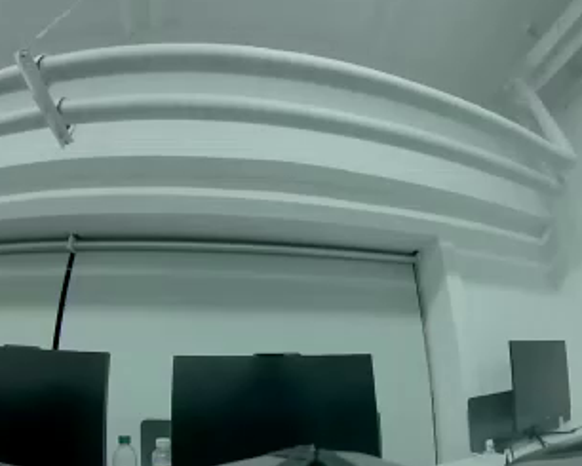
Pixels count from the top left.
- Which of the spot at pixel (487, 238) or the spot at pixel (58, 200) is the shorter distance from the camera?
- The spot at pixel (58, 200)
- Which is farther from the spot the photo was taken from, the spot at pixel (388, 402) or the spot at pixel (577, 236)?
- The spot at pixel (577, 236)
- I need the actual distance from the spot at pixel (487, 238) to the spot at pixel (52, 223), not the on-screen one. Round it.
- 2.2 m
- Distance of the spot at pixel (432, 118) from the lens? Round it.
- 1.8 m
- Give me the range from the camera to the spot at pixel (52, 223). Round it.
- 1.1 m
